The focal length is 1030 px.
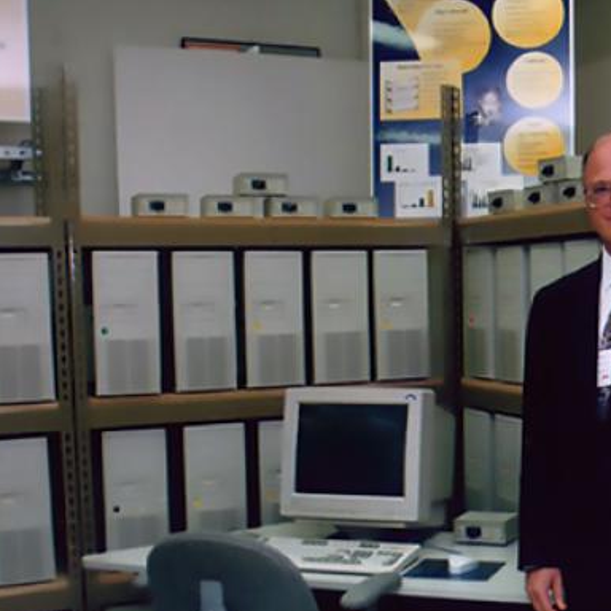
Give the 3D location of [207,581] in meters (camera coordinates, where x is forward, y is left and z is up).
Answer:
(2.07, 0.20, -0.56)

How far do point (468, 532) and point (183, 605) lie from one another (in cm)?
84

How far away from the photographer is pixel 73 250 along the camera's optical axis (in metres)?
2.70

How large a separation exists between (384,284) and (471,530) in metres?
0.78

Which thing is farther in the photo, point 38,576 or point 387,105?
point 387,105

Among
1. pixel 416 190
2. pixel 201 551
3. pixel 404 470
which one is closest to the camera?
pixel 201 551

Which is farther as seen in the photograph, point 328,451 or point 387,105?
point 387,105

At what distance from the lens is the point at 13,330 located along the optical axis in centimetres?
266

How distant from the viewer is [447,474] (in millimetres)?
2767

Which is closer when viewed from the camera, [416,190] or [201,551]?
[201,551]

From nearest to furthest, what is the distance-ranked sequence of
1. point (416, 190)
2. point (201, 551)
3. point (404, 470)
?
point (201, 551) < point (404, 470) < point (416, 190)

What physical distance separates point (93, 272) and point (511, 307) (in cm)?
114

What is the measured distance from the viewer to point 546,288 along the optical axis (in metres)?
2.22

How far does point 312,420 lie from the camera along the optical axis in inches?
104

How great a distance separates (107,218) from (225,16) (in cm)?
219

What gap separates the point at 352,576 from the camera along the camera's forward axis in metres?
2.27

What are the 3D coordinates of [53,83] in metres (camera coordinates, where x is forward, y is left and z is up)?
(2.75, 0.67, 0.59)

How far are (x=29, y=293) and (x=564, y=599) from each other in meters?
1.51

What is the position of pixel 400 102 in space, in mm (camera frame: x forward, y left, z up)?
(4378, -390, 838)

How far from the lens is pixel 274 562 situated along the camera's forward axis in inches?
80.0

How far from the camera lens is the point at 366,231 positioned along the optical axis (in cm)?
299

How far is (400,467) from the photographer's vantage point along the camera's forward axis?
8.38 ft

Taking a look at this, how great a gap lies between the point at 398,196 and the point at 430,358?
55.3 inches
